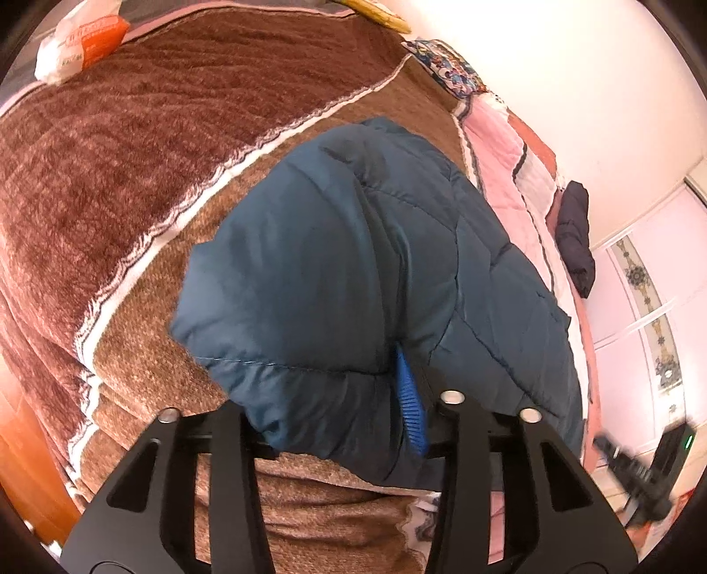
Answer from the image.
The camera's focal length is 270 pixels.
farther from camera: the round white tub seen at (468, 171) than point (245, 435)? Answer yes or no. This image doesn't seem to have a round white tub in it.
At which pixel can you see a blue jacket, and how far away, in mm? (353, 264), 110 mm
Depth estimate for point (328, 188), please. 121 mm.
